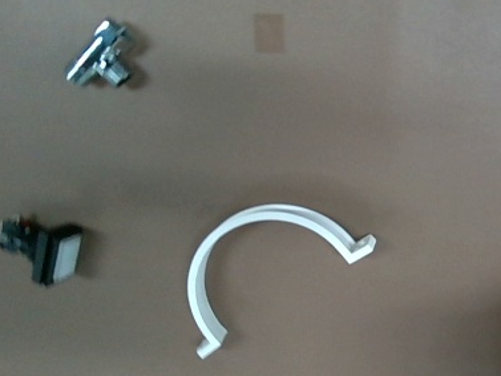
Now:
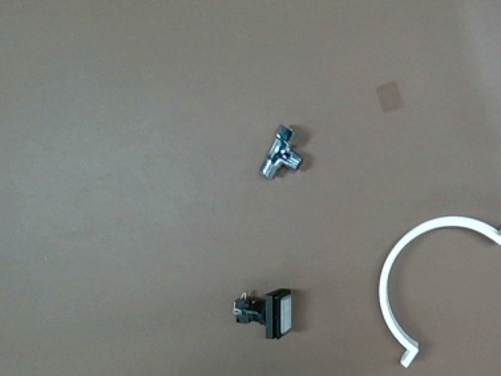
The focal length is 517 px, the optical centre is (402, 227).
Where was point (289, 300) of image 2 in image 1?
[75, 241]
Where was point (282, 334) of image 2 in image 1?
[55, 279]
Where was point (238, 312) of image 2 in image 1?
[3, 238]
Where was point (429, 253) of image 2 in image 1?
[267, 241]
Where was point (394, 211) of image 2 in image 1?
[236, 179]
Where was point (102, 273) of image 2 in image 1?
out of view
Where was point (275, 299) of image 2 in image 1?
[52, 239]
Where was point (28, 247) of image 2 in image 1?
out of view
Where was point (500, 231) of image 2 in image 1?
[355, 247]
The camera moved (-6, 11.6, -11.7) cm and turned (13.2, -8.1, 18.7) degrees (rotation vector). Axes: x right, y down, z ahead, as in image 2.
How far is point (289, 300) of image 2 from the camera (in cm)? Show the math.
Match in image 1: (75, 241)
Lens distortion: small
With the camera's turn undone = (75, 241) rotated by (-13.2, 8.1, -18.7) degrees = (194, 448)
Parallax in y = 448 - 300 = 148 px
Pixels from centre = 448 - 227 = 221 px
Depth = (focal length * move down - pixels from centre * move ahead) / parallax = (517 * 11.6 - 221 * (-11.7)) / 148 = (5997.2 - (-2585.7)) / 148 = 8582.9 / 148 = 58.0 cm
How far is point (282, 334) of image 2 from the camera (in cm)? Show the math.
Match in image 1: (55, 279)
Lens distortion: too large to triangulate
Depth by eye ~ 56.3 cm
